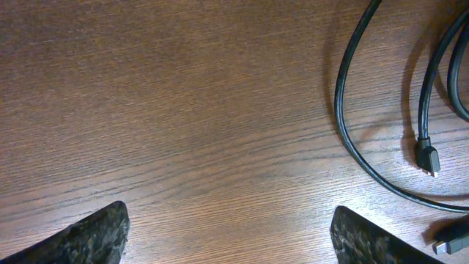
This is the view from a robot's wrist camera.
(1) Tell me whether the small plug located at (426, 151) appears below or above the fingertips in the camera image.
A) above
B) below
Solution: A
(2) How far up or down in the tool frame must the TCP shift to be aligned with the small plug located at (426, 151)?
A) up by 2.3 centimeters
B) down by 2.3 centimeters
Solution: B
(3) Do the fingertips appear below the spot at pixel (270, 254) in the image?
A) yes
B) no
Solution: B
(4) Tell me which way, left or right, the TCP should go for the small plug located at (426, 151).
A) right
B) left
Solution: A
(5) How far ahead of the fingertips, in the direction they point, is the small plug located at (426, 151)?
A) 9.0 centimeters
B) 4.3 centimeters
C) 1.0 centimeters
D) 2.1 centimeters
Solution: A
